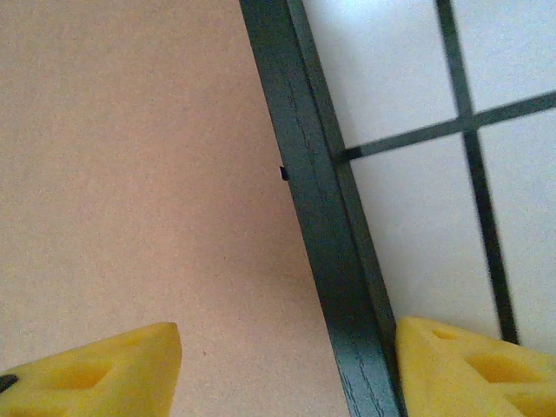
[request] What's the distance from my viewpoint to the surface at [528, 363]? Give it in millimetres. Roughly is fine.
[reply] 65 mm.
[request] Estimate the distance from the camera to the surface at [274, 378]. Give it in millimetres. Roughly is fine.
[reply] 124 mm.
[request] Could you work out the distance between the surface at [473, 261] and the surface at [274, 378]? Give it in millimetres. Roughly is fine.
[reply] 78 mm.
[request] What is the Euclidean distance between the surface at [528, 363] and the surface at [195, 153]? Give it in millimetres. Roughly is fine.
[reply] 120 mm.
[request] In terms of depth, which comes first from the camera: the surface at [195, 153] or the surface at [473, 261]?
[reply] The surface at [473, 261].
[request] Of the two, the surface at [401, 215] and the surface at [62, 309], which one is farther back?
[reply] The surface at [62, 309].
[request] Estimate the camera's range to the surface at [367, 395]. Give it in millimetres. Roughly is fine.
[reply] 93 mm.
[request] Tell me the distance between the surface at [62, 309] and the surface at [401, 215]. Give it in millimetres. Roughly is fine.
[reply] 199 mm.
